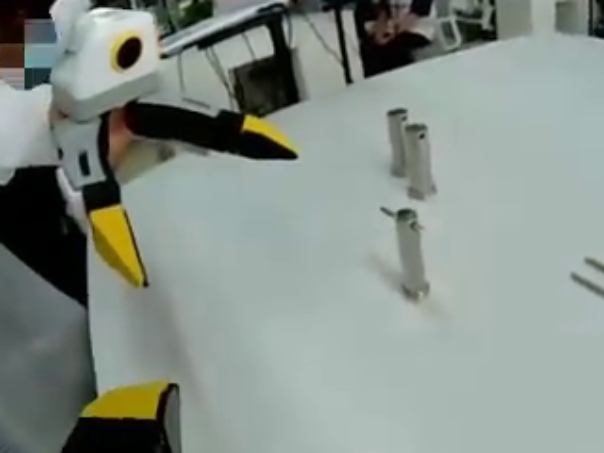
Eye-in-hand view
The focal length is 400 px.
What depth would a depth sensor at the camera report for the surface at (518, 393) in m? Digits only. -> 0.172
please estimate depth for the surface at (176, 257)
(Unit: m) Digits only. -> 0.367
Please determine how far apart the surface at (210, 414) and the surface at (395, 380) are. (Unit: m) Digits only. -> 0.112
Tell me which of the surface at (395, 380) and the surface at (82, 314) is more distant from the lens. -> surface at (82, 314)
